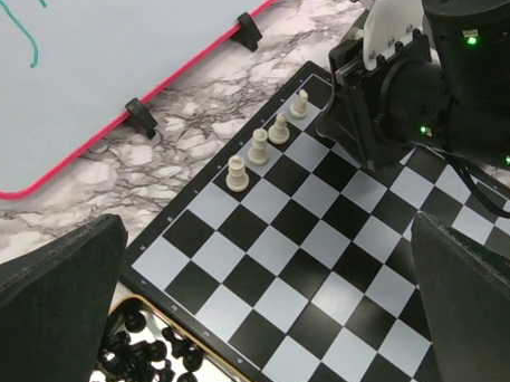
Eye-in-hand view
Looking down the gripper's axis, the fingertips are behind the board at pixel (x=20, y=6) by 24.8 cm.
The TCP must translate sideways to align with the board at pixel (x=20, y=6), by 19.7 cm to the left.
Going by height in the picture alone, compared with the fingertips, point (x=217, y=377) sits lower.
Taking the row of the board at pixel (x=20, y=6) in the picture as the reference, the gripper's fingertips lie below it.
